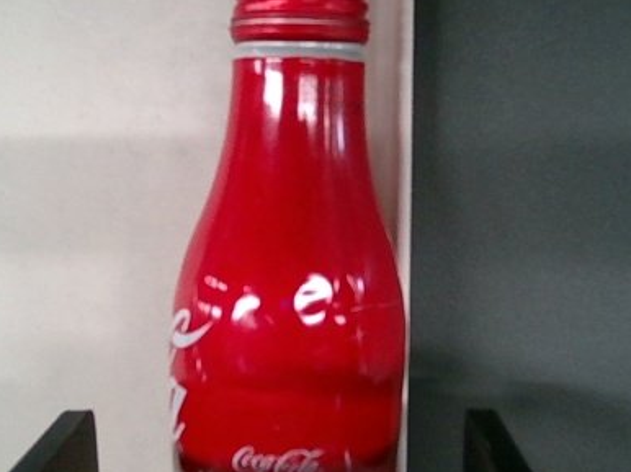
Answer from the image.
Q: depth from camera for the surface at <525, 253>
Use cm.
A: 16.5 centimeters
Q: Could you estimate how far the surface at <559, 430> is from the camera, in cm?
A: 17.3 centimeters
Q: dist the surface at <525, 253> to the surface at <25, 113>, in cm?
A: 14.3 centimeters
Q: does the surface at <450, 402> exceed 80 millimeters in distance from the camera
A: yep
